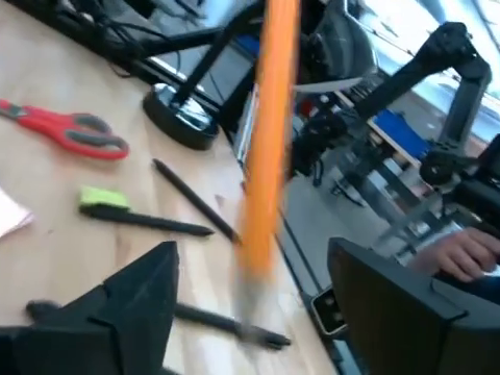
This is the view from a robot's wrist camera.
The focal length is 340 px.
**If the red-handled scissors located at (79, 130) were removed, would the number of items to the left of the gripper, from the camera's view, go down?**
Yes

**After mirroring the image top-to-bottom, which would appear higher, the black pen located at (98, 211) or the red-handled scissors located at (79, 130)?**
The black pen

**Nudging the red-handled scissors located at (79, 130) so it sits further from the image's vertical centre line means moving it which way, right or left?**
Left

